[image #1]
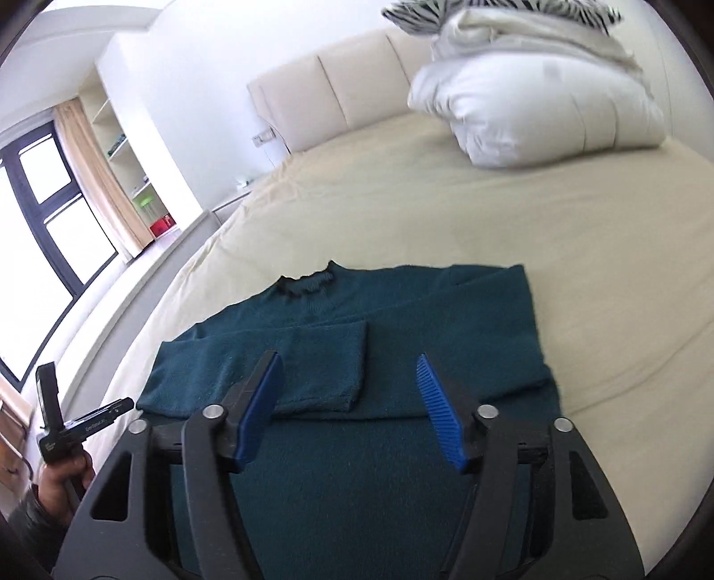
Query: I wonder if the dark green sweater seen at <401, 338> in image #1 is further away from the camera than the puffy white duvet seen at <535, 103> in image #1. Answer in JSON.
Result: {"answer": false}
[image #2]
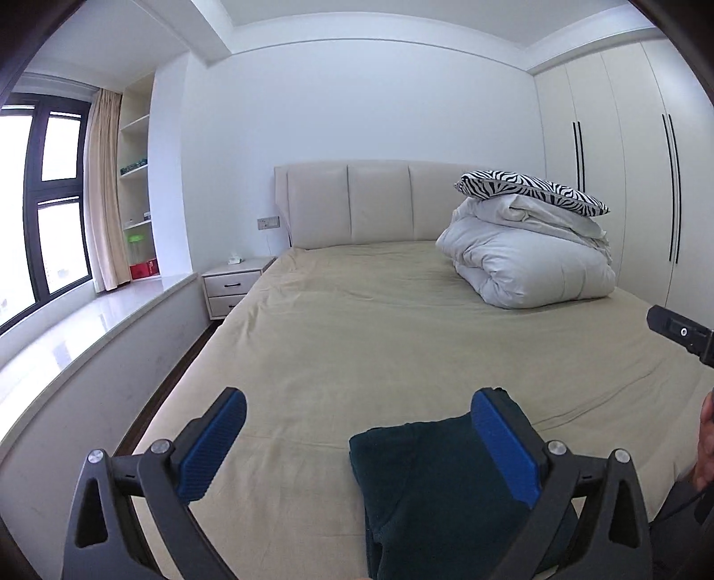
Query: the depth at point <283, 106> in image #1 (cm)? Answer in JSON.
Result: {"answer_cm": 143.6}
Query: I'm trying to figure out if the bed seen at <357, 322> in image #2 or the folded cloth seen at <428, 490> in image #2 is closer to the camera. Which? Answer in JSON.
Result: {"answer": "folded cloth"}
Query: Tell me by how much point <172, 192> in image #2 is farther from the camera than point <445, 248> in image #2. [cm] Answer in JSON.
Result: {"answer_cm": 46.2}
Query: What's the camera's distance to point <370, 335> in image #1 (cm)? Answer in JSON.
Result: {"answer_cm": 26.7}
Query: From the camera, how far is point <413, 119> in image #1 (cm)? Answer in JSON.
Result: {"answer_cm": 119.0}
